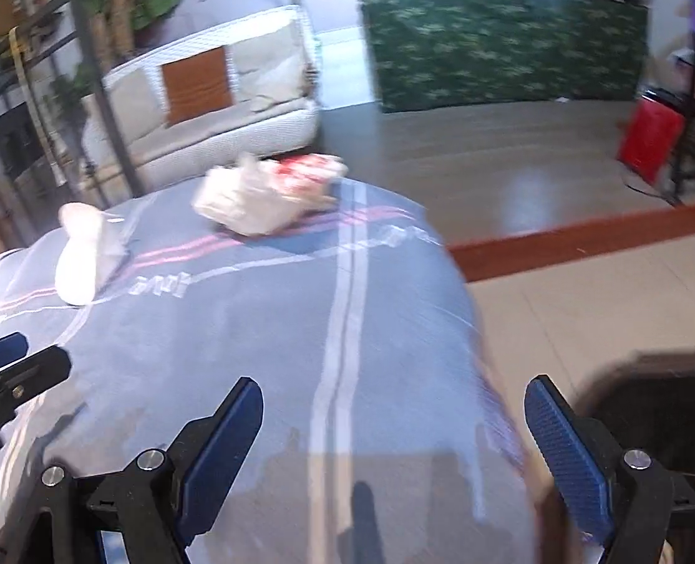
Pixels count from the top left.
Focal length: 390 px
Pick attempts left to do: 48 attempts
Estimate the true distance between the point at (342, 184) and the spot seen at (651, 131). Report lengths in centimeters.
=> 141.5 cm
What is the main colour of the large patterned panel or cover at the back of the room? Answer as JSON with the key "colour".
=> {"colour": "green"}
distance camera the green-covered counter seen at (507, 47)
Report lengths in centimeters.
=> 175.5 cm
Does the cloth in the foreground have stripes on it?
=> Yes, it has stripes.
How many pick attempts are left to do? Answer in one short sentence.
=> There are 48 pick attempts left to do.
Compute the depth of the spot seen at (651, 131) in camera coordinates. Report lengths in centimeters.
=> 104.8 cm
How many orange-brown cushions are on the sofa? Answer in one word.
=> One
